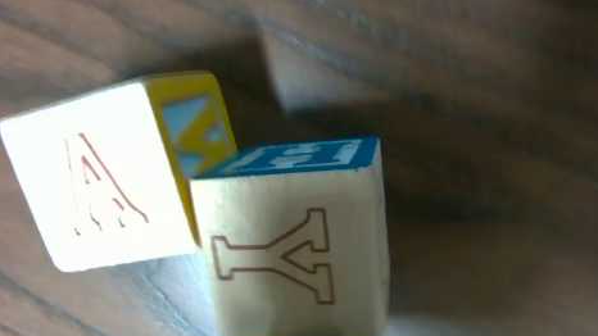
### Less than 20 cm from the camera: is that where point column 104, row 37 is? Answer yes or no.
Yes

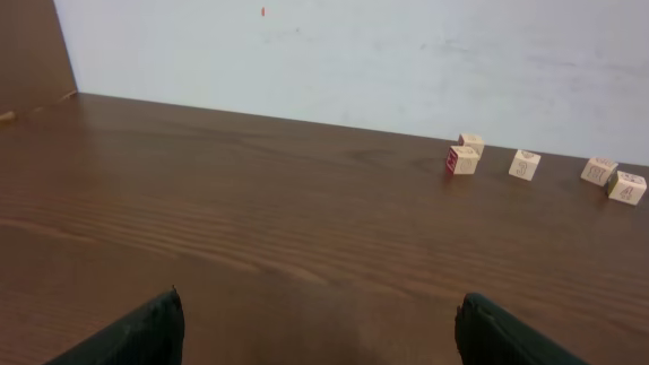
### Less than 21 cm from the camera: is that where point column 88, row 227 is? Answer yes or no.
No

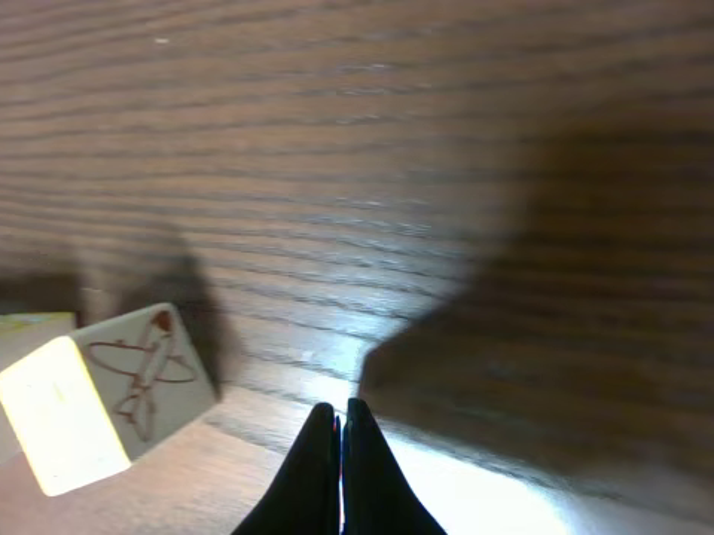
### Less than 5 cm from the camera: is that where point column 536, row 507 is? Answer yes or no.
No

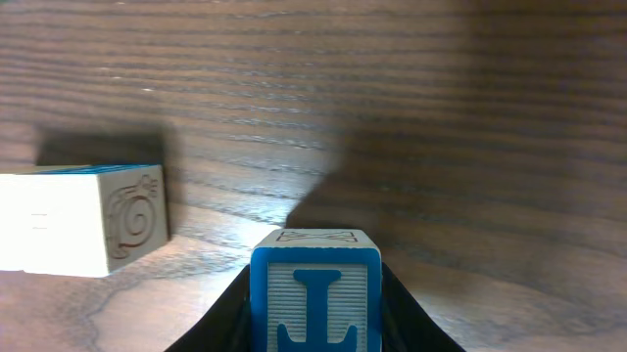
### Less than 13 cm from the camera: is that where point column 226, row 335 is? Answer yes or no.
Yes

